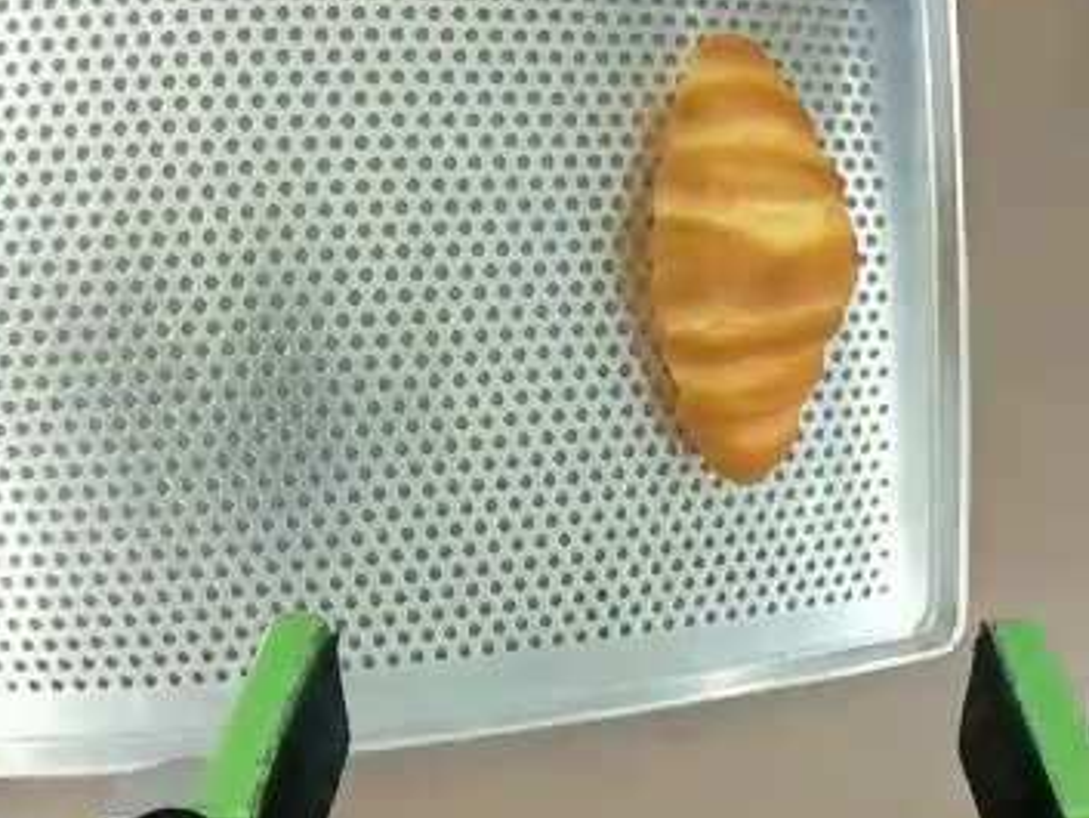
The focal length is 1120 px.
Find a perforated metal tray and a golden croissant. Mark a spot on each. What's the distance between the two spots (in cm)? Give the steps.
Perforated metal tray: pixel (131, 276), depth ~ 32.0 cm
Golden croissant: pixel (745, 260), depth ~ 33.8 cm
Gap across the image ~ 19.0 cm
Depth gap = 33.8 - 32.0 = 1.8 cm
Total distance = sqrt(gap across the image**2 + depth gap**2) = sqrt(19.0**2 + 1.8**2) = 19.1 cm
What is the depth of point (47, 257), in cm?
31.1
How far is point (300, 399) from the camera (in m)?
0.34
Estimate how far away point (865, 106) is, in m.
0.40
